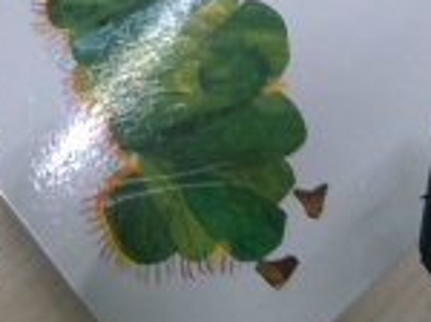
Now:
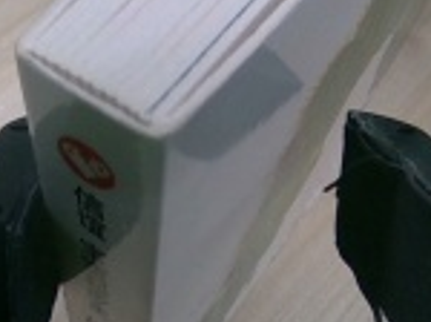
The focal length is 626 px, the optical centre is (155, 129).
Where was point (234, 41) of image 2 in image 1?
moved
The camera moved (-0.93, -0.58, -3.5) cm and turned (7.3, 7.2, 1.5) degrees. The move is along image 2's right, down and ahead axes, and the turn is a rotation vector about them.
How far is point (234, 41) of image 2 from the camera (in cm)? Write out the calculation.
In image 1: it moved, so can't triangulate
Depth ≈ 5.8 cm
